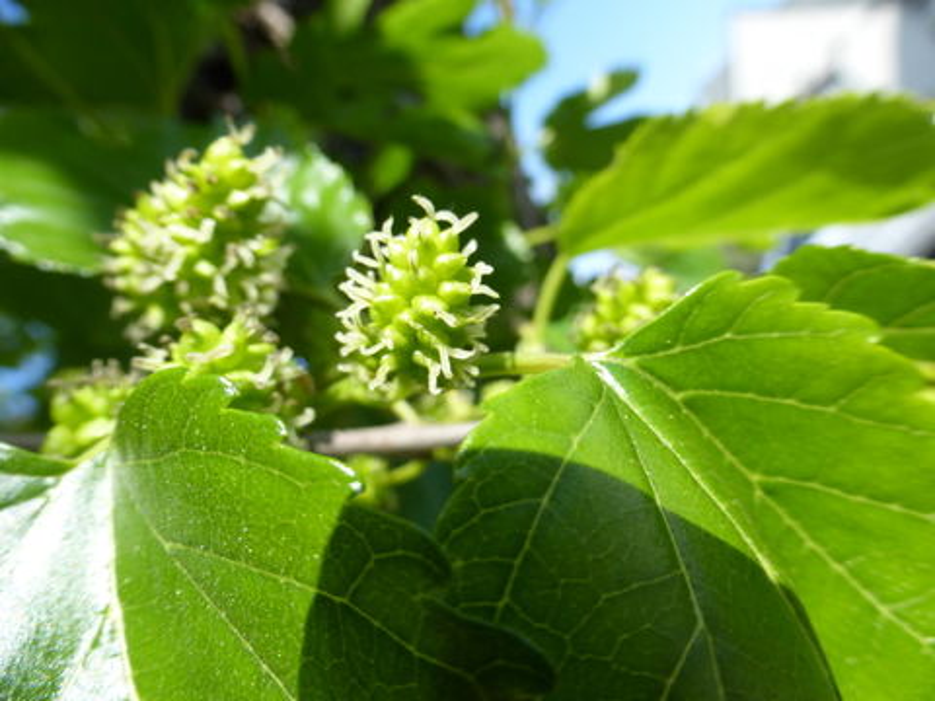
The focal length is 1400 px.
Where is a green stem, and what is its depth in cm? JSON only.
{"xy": [548, 300], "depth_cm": 13.7}
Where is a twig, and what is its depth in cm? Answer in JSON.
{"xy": [390, 439], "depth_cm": 10.7}
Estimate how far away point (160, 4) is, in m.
0.170
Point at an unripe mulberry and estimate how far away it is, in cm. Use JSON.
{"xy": [199, 240], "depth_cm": 10.7}
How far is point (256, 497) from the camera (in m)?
0.088
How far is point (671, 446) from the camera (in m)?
0.094
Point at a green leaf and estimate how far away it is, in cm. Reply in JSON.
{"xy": [322, 219], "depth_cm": 14.1}
